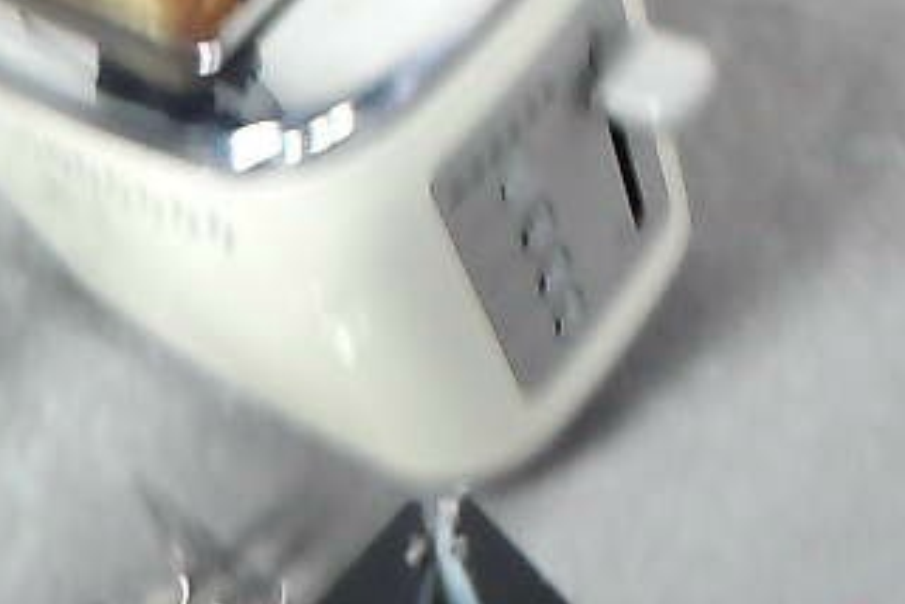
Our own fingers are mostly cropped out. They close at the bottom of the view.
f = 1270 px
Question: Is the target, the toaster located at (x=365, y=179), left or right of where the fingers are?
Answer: left

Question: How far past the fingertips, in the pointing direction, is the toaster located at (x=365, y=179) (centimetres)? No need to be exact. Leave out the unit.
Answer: 18

